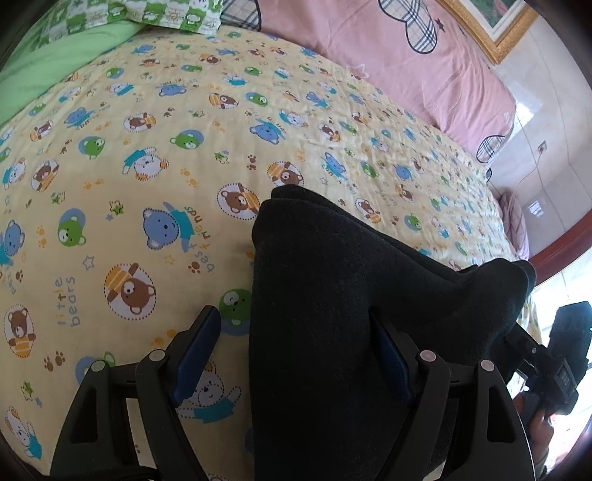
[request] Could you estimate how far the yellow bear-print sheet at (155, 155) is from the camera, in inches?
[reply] Close to 5.6in.
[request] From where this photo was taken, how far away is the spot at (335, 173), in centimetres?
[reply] Its depth is about 22.8cm.
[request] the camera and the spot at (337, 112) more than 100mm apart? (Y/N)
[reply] Y
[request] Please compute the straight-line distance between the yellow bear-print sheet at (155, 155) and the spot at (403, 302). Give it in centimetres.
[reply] Around 20.2cm, point to point.
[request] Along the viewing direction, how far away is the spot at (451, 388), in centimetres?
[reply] 5.5cm from the camera.
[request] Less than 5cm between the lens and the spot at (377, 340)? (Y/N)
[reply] N
